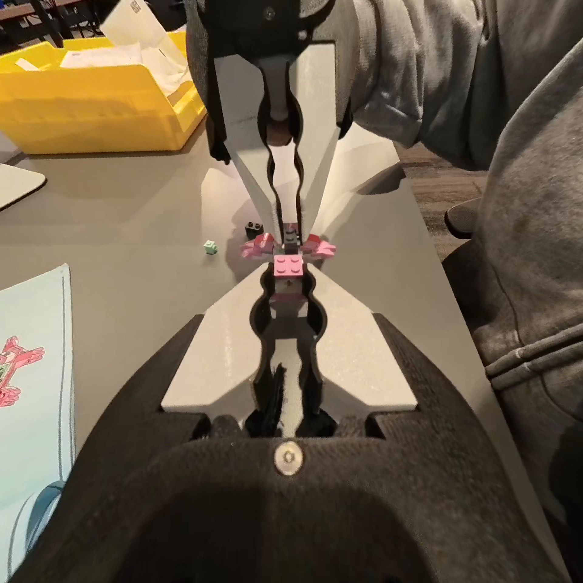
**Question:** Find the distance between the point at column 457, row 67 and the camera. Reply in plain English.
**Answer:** Along the camera's viewing axis, the point at column 457, row 67 is 22.0 cm out.

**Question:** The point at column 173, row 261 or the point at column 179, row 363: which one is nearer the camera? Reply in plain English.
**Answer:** Comparing the point at column 173, row 261 with the point at column 179, row 363, the nearer to the camera is the point at column 179, row 363.

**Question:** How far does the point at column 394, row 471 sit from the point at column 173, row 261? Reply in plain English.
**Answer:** Measured in 3D, the distance from the point at column 173, row 261 to the point at column 394, row 471 is 24.1 cm.

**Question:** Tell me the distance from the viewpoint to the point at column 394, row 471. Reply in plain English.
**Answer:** Judging by eye, the point at column 394, row 471 is 4.8 cm from the camera.

